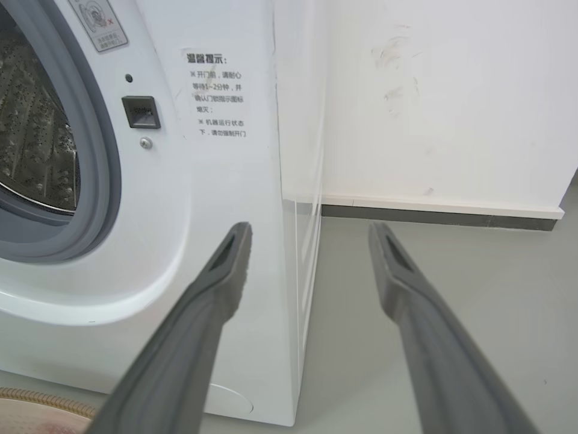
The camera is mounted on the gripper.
What is the distance between the camera and the dark skirting at <438, 216>? A rough figure will do. Tell me briefly.

Close to 85 centimeters.

What is the distance between the camera and the spot at pixel <434, 232>? A rough figure will do. Tell me briefly.

Close to 84 centimeters.

What is the distance between the camera and the spot at pixel <85, 396>? A rough figure will do. Tell me briefly.

Close to 50 centimeters.

What is the distance between the camera and the spot at pixel <262, 336>? A rough figure will do. Tell me briefly.

Close to 31 centimeters.

What is the distance between the camera and the spot at pixel <276, 61>? A rough figure will do. Tell me briefly.

Close to 16 centimeters.

What is the distance between the camera and the spot at pixel <427, 95>? A rough figure will do. Tell me briefly.

Close to 69 centimeters.

What's nearer the camera in this picture, the spot at pixel <429, 17> or the spot at pixel <557, 219>? Tell me briefly.

That would be the spot at pixel <429, 17>.

Could you work out the distance between the spot at pixel <434, 232> and the dark skirting at <438, 216>? A rough figure will do. Tell me briefly.

It's about 5 centimeters.

